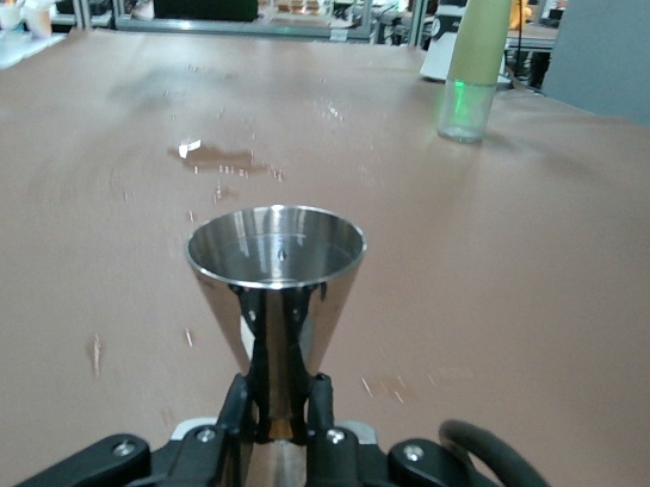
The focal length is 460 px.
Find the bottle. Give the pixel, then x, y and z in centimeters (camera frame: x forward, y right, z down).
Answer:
[475,52], at (65.0, 21.0, -26.7)

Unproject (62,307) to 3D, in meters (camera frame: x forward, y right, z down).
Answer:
(0.299, -0.174, 0.043)

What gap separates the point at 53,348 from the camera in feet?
0.877

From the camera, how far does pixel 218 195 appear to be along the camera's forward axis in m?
0.471

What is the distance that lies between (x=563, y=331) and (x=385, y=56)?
4.329 feet

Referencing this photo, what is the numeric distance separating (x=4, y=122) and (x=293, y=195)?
45.7 centimetres

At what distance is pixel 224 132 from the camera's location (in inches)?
25.76

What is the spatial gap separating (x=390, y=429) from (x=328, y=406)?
11.6 centimetres

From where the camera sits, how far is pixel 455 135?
708 millimetres

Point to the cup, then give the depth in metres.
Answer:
[274, 264], 0.140 metres

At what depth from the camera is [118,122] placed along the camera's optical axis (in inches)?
26.04

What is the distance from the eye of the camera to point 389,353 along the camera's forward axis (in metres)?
0.290

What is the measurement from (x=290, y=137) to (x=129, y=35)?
118.0 centimetres

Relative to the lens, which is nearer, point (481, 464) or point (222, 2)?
point (481, 464)

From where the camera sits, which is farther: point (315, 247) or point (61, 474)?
point (315, 247)

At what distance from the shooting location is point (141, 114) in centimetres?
70.1

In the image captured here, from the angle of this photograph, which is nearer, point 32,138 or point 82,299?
point 82,299

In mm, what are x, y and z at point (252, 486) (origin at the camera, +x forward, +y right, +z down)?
(160, -26, 85)

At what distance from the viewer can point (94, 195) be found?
44.7cm
